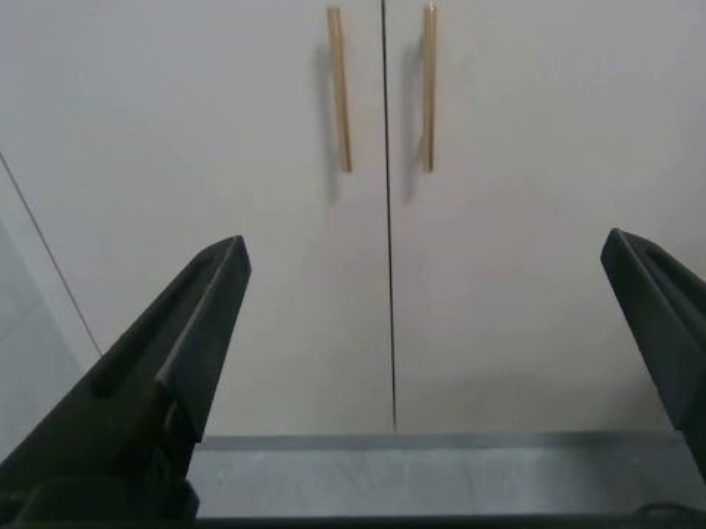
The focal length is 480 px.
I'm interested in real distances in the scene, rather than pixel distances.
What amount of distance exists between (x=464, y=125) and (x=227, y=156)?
243 millimetres

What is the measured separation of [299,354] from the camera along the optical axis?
25.95 inches

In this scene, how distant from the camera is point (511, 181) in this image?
495 mm

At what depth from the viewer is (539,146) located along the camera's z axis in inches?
18.54

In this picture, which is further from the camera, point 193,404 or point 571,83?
point 571,83

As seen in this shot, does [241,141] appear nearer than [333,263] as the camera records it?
Yes

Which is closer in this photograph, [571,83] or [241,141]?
[571,83]

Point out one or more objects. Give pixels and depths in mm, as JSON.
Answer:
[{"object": "white cabinet doors", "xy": [394, 191], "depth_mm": 511}]

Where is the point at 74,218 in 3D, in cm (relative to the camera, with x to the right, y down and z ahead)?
(-31.0, -5.2, 55.8)

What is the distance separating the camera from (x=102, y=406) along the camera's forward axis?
3.01 inches

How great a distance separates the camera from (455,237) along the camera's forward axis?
0.538 m

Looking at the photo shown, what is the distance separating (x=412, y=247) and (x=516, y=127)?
0.174 metres

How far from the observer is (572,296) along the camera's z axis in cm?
57.4

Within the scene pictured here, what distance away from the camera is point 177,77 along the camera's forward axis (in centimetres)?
46.0

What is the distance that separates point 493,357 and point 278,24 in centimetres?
48.1

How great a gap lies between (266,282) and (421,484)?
17.18 inches

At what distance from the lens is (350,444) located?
81.2 cm

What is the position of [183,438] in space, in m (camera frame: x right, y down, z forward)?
(-0.030, 0.031, 0.087)
